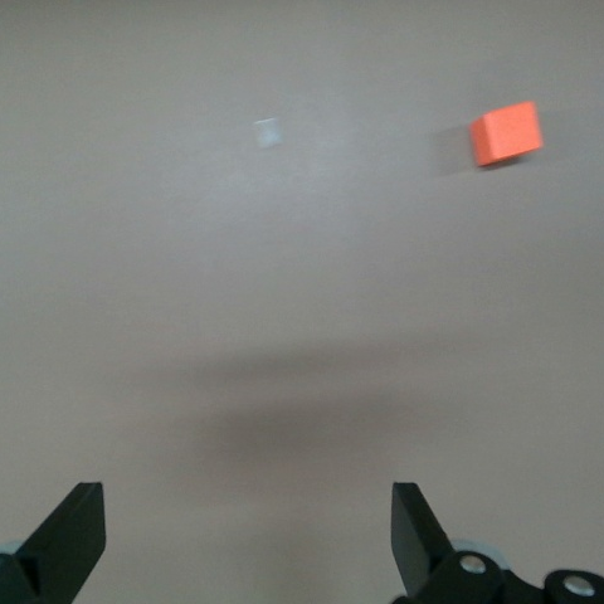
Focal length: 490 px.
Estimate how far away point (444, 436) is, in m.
0.597
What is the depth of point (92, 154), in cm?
56.2
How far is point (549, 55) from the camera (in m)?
0.530
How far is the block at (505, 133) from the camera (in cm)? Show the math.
True size ≈ 5.1 cm
Endpoints: (499, 108), (512, 156)
Size in pixels = sqrt((512 - 499)^2 + (156 - 108)^2) = 50 px
Depth = focal length * true size / size in pixels = 490 * 5.1 / 50 = 50.0 cm
